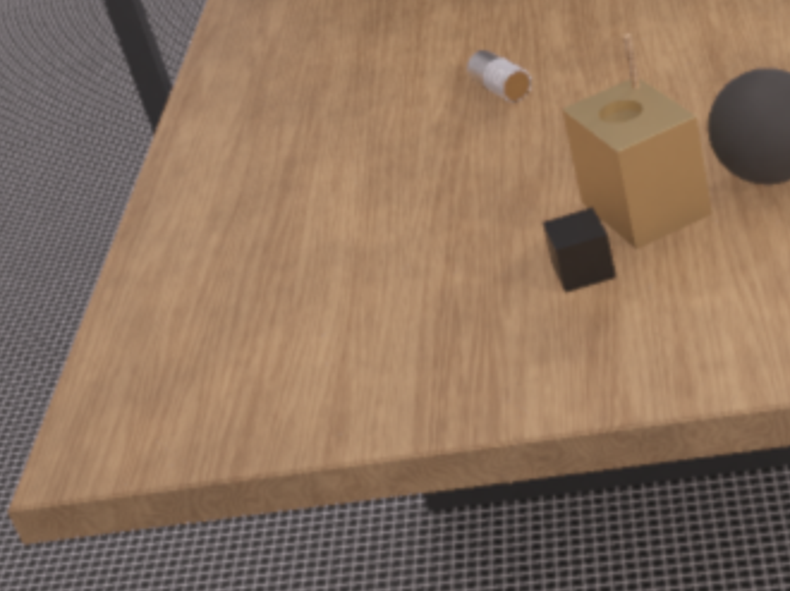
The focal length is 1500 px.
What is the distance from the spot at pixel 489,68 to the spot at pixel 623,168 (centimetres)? 24.6
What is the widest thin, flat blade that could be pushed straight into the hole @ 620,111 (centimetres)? 2.8
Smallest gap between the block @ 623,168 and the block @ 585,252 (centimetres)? 1.6
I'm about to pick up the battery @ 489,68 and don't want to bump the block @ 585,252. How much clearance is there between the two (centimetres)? 20.7
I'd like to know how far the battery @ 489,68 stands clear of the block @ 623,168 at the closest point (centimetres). 15.0
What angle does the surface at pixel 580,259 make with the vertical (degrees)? 0
